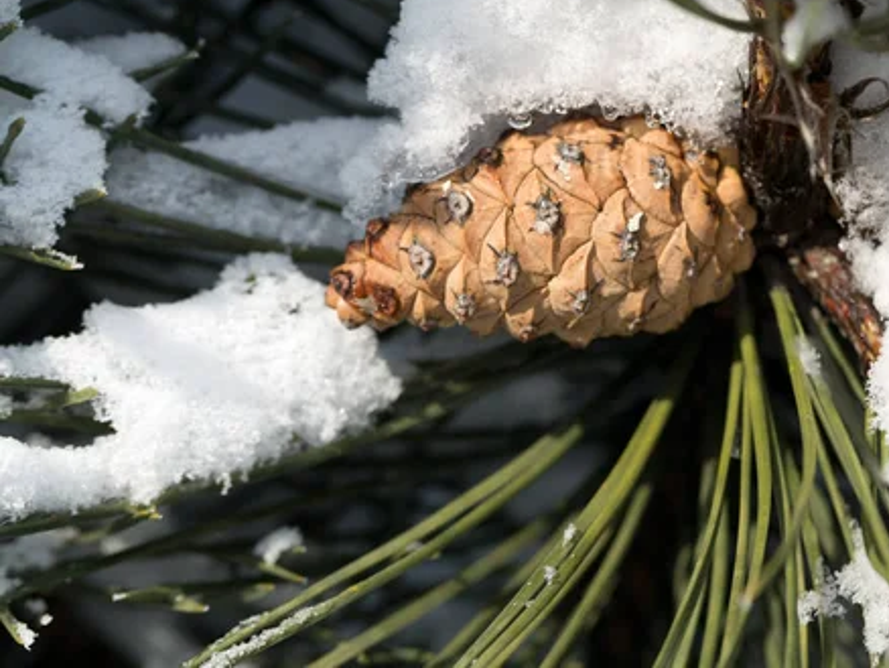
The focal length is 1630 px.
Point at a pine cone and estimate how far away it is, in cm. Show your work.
Position in the image: (559, 240)
Edges: (331, 277), (749, 208)
Size in pixels = sqrt((749 - 331)^2 + (277 - 208)^2) = 424 px
True size: about 5.6 cm
Depth = focal length * true size / size in pixels = 1630 * 5.6 / 424 = 21.5 cm
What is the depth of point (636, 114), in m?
0.223
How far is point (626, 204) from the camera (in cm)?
21.3
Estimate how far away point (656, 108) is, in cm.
21.9
